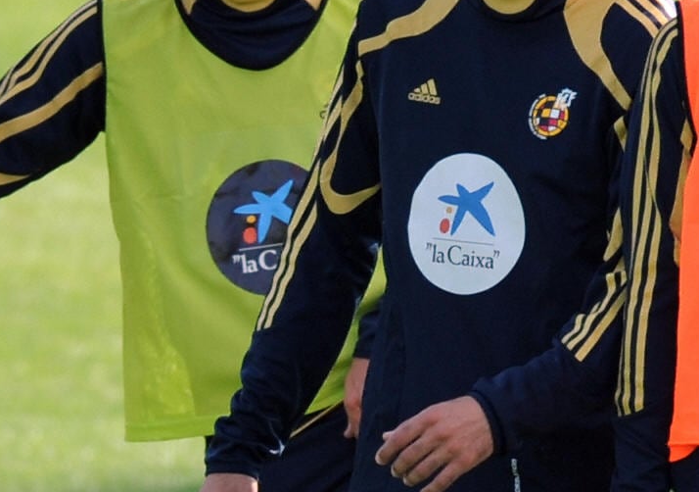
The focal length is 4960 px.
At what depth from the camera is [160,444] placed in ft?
78.1

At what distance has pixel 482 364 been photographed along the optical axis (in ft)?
30.5

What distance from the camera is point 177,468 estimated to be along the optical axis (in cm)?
2236

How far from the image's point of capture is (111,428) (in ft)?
80.2

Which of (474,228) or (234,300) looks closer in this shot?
(474,228)

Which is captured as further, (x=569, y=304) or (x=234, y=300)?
(x=234, y=300)

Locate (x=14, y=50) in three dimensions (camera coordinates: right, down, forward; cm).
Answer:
(-303, -176, 4482)

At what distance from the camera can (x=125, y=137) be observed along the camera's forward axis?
38.1ft

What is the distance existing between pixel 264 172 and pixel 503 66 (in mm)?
2084

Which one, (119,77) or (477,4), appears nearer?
(477,4)

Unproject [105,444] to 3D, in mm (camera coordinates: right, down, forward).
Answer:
(-1162, 943, 23631)

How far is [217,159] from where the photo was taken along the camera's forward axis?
11498mm

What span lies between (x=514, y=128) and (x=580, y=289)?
33cm

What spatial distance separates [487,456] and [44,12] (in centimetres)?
3953

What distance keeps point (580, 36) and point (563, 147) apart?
0.26 m

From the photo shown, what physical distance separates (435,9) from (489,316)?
2.39 feet

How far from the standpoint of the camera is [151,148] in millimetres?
11563

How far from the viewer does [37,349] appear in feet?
92.1

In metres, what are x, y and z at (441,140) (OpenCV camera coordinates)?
(0.17, -0.20, 9.47)

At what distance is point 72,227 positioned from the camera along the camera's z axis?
34.2 metres

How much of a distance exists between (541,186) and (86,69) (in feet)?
8.33
